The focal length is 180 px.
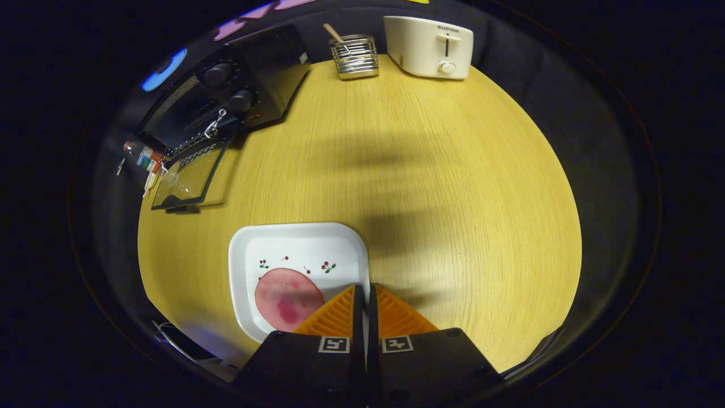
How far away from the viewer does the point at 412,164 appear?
187mm

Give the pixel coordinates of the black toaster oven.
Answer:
(249,79)

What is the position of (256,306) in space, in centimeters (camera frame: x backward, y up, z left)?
(-14.6, -13.0, 12.6)

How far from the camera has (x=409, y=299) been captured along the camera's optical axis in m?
0.143

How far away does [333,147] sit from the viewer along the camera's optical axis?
0.206 m

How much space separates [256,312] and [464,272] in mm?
231

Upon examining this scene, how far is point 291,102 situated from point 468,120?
10.79 inches

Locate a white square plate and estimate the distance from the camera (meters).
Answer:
(300, 249), 0.166 meters

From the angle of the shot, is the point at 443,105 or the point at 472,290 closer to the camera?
the point at 472,290

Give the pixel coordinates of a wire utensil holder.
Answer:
[353,56]

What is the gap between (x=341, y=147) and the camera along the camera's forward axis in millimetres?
205

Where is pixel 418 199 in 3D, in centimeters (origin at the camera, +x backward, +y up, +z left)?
(-17.3, 0.9, -5.0)

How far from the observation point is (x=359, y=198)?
181 millimetres

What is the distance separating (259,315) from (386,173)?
237 mm

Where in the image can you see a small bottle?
(145, 156)

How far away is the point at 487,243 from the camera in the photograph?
0.150m

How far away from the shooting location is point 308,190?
19.2 cm

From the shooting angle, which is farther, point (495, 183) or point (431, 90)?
point (431, 90)

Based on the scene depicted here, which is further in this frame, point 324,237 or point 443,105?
point 443,105

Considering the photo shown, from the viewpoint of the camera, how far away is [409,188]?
0.178 metres

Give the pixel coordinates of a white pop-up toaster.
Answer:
(430, 45)

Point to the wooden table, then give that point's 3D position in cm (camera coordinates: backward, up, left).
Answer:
(430, 187), at (-17.6, 2.3, -6.3)

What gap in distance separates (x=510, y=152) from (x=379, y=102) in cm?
20.0
